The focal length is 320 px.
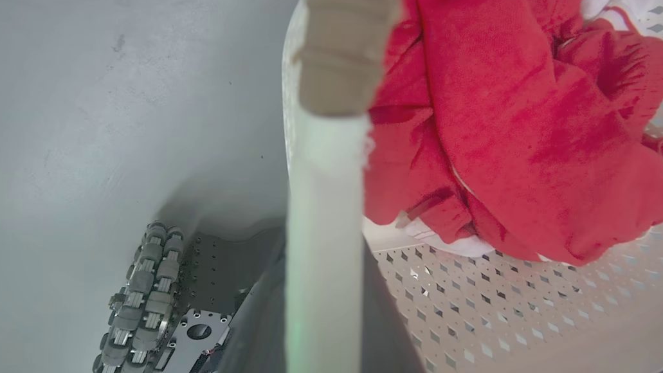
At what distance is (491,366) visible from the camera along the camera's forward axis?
17.8 cm

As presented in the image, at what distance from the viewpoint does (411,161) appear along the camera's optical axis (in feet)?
0.660

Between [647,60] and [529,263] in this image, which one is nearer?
[647,60]

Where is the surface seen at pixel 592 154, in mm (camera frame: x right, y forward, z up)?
(153, 181, 19)

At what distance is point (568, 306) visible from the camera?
0.707 ft

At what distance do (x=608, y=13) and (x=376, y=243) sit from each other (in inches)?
8.60

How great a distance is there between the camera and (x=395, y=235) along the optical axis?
0.248m

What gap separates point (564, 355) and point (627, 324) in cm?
6.1

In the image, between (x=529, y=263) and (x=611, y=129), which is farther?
(x=529, y=263)

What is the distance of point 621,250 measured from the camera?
239mm

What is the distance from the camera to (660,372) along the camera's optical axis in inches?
6.75

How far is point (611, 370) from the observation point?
0.573ft

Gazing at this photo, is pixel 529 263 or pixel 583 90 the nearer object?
pixel 583 90

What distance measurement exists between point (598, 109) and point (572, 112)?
0.044ft

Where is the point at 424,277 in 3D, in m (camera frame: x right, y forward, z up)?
(0.068, 0.231, -0.067)

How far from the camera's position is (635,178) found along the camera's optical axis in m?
0.177

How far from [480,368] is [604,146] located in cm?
14.6
